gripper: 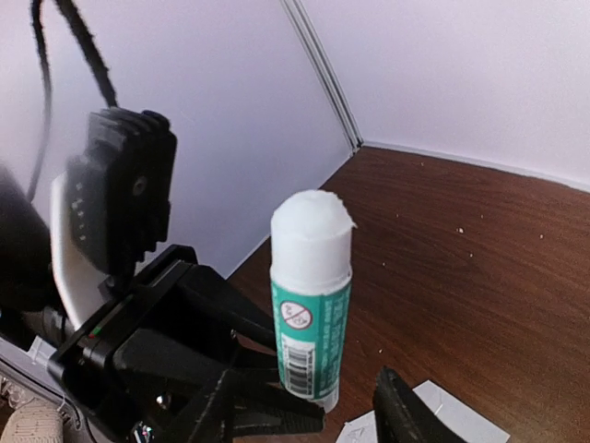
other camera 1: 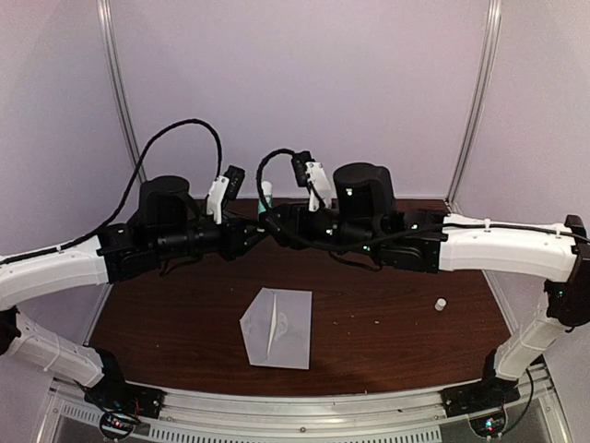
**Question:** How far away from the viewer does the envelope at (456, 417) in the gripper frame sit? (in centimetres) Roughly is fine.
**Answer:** 28 cm

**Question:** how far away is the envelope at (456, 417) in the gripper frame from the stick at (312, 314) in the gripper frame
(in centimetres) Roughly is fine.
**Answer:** 34 cm

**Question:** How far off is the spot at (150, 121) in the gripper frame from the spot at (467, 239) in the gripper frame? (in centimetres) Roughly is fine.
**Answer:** 49 cm

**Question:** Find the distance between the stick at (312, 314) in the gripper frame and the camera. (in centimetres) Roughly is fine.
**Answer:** 8 cm

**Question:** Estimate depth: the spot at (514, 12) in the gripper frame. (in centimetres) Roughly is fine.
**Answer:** 32 cm

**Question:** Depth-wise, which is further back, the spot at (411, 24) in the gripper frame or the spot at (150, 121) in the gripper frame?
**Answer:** the spot at (411, 24) in the gripper frame

